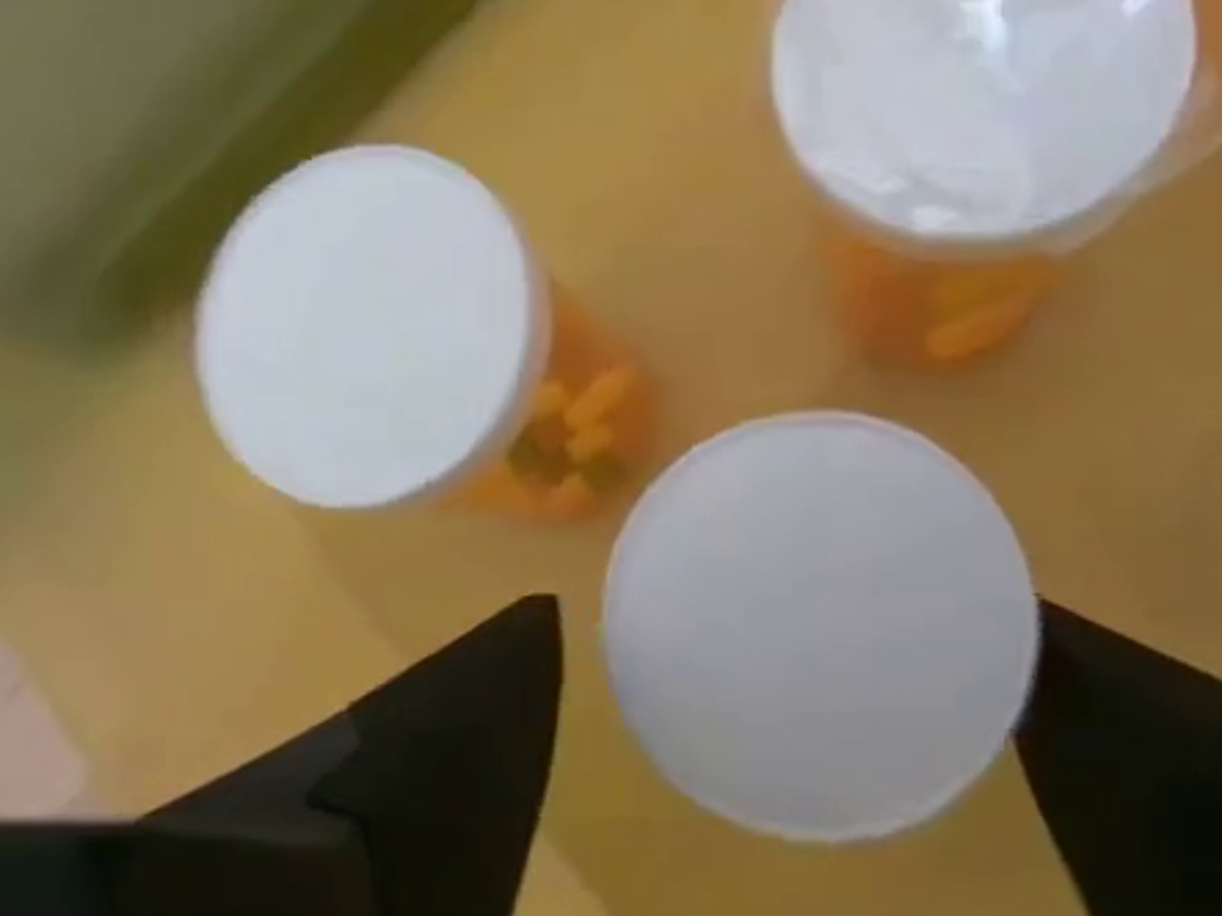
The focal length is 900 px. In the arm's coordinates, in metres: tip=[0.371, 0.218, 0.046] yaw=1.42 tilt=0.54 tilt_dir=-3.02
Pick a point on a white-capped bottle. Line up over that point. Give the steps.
White-capped bottle: at (820, 619)
Where the gripper would land: (784, 638)
Error right in the image ~ 0.006 m
Error up in the image ~ 0.002 m
Image right, in the arm's axes = (cos(yaw), sin(yaw)) = (cos(1.42), sin(1.42)) = (0.150, 0.989)
Image up, in the arm's axes = (-sin(yaw), cos(yaw)) = (-0.989, 0.150)
Move = error right * image right + error up * image up = 0.006 * (0.150, 0.989) + 0.002 * (-0.989, 0.150) = (-0.001, 0.006) m
Goal = tip + move = (0.371, 0.218) + (-0.001, 0.006) = (0.370, 0.224) m
Distance to move = sqrt((-0.001)**2 + 0.006**2) = 0.006 m
Lined up before the move (within 0.02 m)? 0.006 < 0.02, so yes
